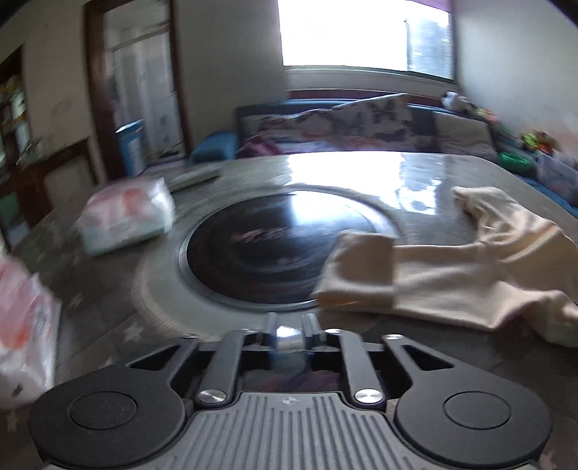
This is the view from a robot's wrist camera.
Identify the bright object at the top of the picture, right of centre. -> It is a window with daylight coming through.
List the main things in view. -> Table, pale cloth, plastic packages, sofa, cushions, window, black gripper
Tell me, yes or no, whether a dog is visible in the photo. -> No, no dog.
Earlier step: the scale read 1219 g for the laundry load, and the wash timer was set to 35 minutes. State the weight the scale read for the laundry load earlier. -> 1219 g
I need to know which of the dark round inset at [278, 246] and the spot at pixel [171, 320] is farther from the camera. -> The farther one is the dark round inset at [278, 246].
